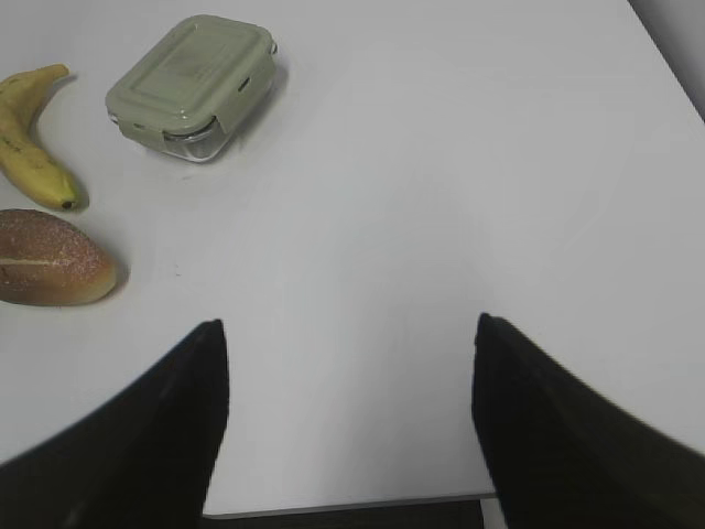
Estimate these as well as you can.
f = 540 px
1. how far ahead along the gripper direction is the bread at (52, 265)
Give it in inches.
8.9 in
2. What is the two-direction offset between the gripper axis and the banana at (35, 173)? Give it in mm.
left 245 mm, down 55 mm
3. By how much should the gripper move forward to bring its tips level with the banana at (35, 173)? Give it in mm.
327 mm
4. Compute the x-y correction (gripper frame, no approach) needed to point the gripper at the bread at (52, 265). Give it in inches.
left 7.5 in, down 3.4 in
